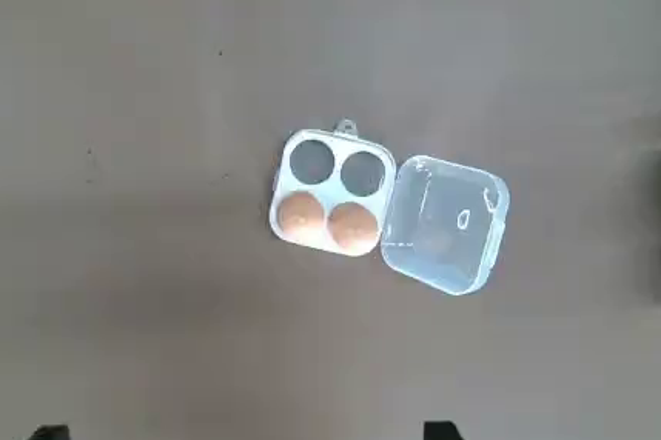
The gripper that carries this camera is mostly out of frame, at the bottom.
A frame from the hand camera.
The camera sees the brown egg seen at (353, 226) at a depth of 52.5 centimeters.
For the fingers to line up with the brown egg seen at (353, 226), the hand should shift 6.7 centimeters to the right.
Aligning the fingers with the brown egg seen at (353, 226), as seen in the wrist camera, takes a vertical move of 0.4 centimeters up.
